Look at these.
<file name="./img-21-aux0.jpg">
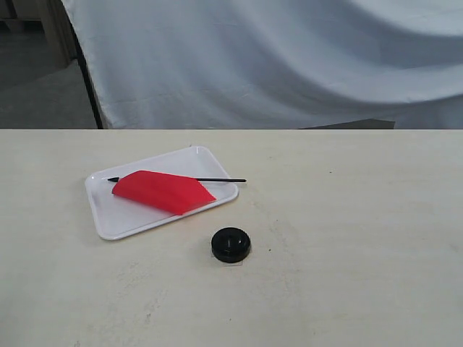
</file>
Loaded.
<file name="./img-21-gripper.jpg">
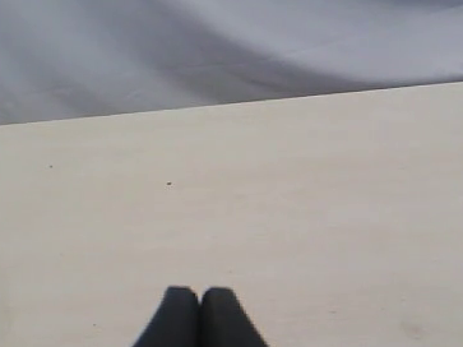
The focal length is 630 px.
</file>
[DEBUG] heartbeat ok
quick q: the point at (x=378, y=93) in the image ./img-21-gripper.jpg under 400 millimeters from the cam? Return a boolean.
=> false
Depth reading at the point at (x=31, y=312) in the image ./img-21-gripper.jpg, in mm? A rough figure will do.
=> about 436 millimeters
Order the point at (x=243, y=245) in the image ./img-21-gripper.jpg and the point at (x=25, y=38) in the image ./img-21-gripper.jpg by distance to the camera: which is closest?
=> the point at (x=243, y=245) in the image ./img-21-gripper.jpg
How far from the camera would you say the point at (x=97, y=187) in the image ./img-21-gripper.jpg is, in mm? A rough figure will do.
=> about 578 millimeters
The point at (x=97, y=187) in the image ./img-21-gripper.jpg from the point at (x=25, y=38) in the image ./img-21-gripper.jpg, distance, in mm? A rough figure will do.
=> about 738 millimeters
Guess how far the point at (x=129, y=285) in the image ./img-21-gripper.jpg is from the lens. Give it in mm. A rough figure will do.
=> about 452 millimeters
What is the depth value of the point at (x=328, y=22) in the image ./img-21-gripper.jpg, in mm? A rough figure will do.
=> about 1180 millimeters
